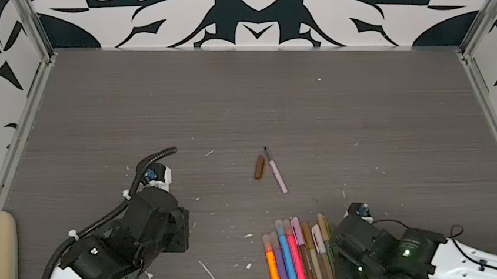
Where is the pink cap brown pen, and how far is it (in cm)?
(299, 237), 88.9 cm
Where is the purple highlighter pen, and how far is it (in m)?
(283, 275), 0.840 m
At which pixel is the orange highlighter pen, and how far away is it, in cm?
(274, 275), 84.1 cm
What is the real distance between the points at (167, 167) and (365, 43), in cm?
74.6
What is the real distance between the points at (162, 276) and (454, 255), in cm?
52.8
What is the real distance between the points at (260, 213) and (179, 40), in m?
0.562
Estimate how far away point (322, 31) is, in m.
1.241
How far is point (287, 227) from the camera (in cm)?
90.2
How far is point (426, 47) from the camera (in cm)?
127.0
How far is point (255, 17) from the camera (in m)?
1.199
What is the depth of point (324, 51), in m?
1.273
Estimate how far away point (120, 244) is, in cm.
61.9
